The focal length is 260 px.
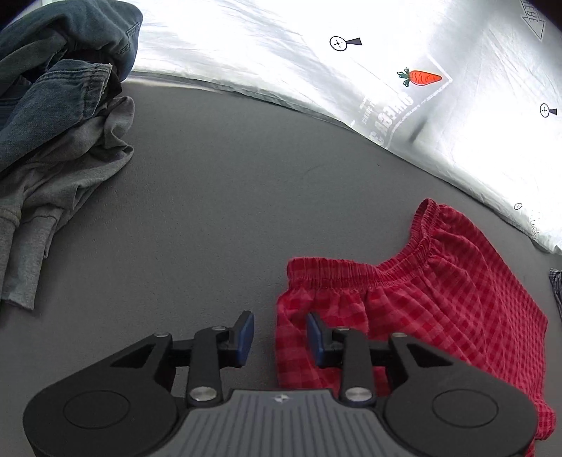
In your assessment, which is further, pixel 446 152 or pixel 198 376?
pixel 446 152

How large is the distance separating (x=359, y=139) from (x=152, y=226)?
1.207 feet

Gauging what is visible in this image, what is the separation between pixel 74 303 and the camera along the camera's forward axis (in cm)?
15.4

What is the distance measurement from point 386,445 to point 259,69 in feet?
1.560

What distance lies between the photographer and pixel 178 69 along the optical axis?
14.28 inches

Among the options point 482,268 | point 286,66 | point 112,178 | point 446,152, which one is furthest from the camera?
point 446,152

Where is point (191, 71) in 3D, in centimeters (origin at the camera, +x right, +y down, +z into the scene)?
(-15.5, -32.4, 36.7)

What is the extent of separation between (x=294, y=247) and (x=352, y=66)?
0.325 m

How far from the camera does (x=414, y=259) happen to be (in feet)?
0.813

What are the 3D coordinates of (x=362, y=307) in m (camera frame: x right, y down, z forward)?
(0.060, 0.038, 0.180)

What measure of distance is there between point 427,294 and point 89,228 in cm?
33.0

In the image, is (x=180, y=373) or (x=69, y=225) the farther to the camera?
(x=69, y=225)

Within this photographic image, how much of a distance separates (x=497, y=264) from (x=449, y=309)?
0.197 m

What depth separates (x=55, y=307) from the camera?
146 mm

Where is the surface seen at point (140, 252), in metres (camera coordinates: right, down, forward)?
(-0.113, -0.001, 0.196)

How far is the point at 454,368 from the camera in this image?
63 millimetres

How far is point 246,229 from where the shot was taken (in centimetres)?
23.9

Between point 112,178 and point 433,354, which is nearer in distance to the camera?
point 433,354

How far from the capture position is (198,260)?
0.207 m

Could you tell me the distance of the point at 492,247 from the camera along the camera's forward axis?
0.320 m

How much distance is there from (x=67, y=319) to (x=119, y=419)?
0.513ft

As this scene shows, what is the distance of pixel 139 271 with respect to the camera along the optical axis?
0.187 meters

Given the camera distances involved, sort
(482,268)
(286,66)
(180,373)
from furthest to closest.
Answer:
(286,66) > (482,268) > (180,373)
